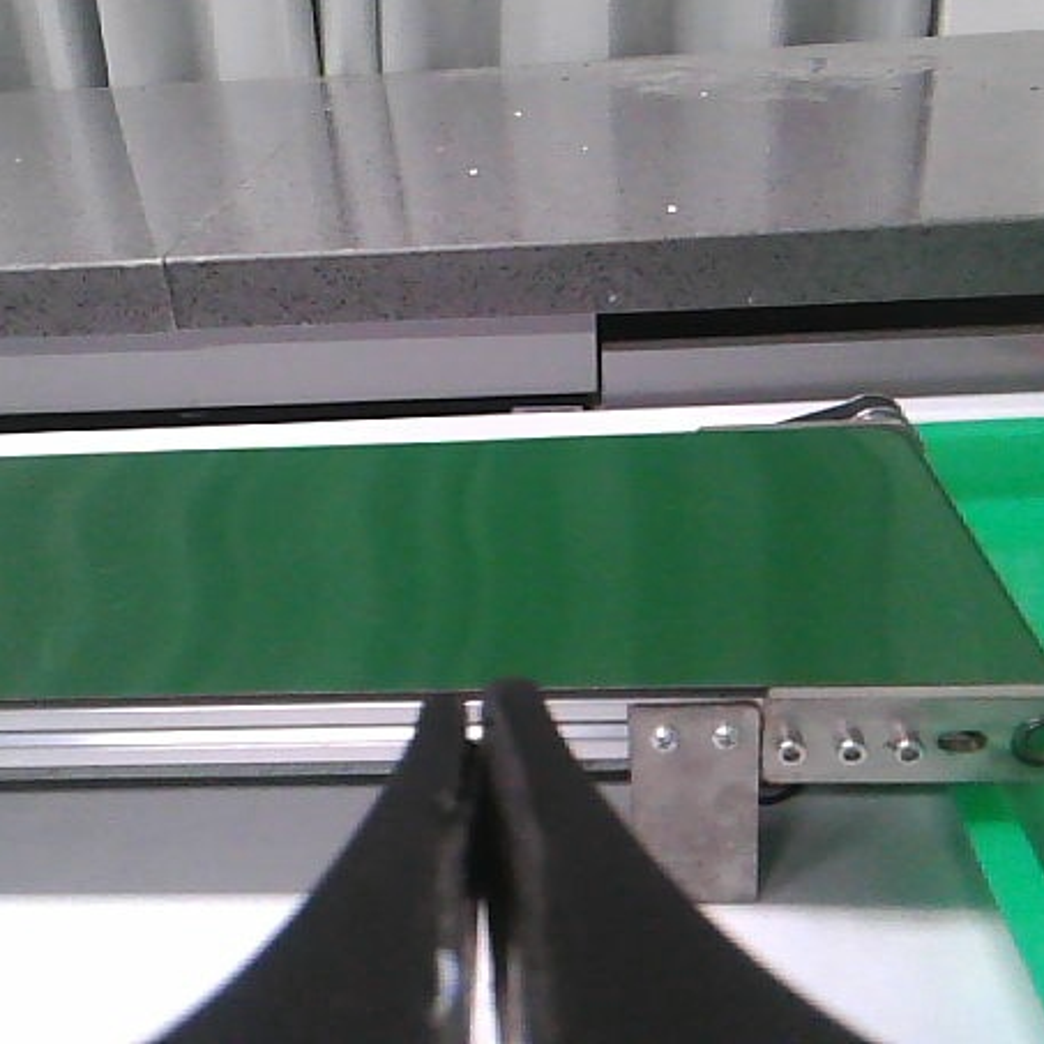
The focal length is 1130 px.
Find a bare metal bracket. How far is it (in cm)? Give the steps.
Location: (694, 750)
Endpoints: (632, 802), (757, 802)
Size in pixels = 757 - 632 = 125 px
Real size ≈ 3.3 cm
Distance from the camera = focal length × real size / size in pixels = 1130 × 3.3 / 125 = 29.8 cm
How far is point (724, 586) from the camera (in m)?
0.335
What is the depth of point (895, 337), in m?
0.593
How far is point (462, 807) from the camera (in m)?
0.088
